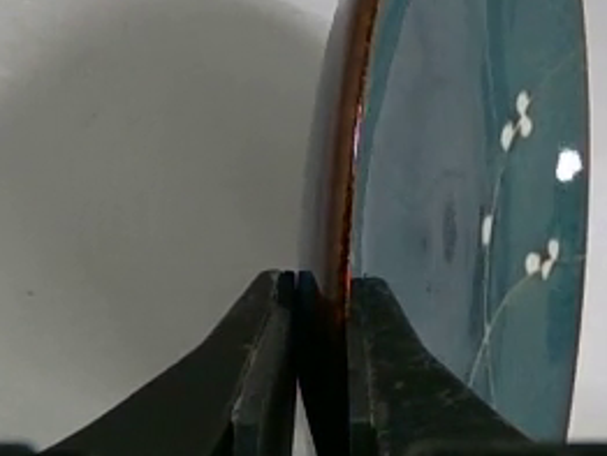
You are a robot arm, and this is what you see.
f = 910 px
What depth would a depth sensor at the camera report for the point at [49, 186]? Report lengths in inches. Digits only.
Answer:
10.4
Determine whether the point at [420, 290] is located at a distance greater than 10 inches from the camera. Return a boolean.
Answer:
False
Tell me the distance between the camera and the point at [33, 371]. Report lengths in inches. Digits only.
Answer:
10.2
